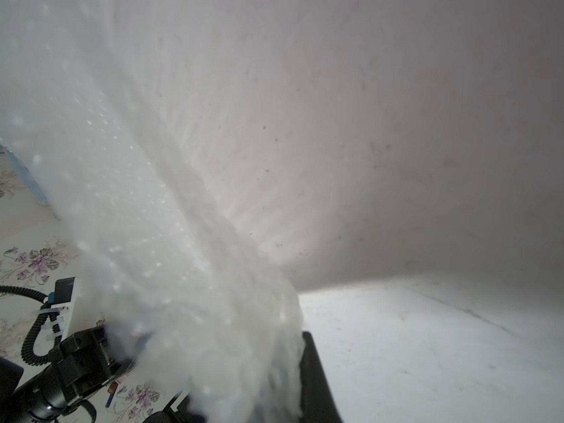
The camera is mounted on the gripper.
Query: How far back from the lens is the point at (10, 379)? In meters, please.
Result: Looks like 0.297 meters.
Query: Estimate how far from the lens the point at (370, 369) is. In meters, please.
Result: Depth: 0.128 meters.
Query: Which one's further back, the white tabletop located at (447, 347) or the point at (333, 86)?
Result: Probably the white tabletop located at (447, 347).
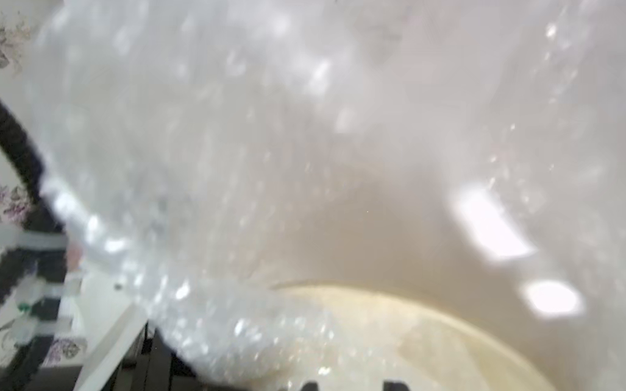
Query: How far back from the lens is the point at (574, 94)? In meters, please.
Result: Looks like 0.123 meters.
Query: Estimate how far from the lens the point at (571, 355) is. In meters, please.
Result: Depth: 0.146 meters.
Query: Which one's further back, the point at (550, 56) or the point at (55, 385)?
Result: Probably the point at (55, 385).
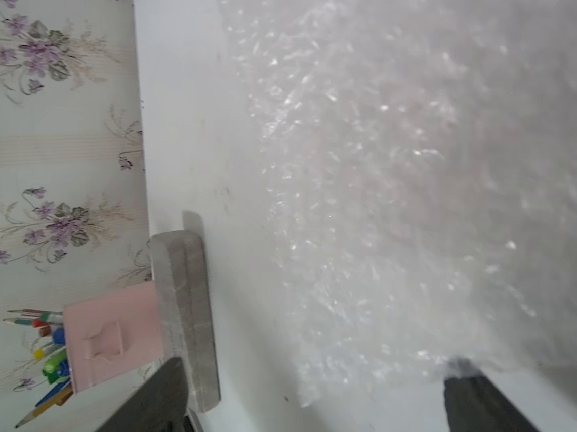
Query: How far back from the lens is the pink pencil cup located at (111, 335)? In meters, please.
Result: Looks like 0.385 meters.
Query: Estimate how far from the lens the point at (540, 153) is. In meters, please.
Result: Depth: 0.081 meters.
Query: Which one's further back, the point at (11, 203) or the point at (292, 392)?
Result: Probably the point at (11, 203).
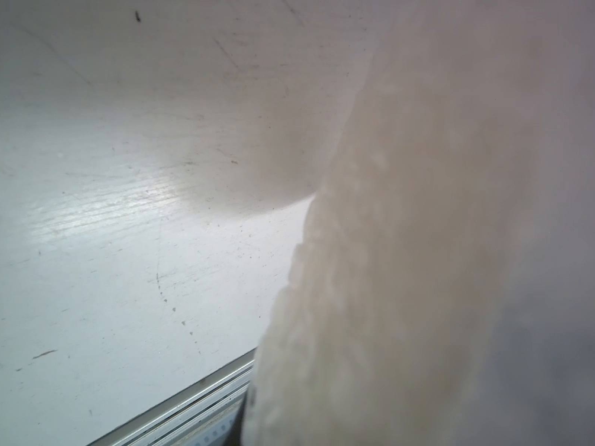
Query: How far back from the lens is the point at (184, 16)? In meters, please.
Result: Looks like 0.102 meters.
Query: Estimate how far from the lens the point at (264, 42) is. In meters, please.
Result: Depth: 0.123 meters.
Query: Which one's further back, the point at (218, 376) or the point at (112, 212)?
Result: Probably the point at (218, 376).
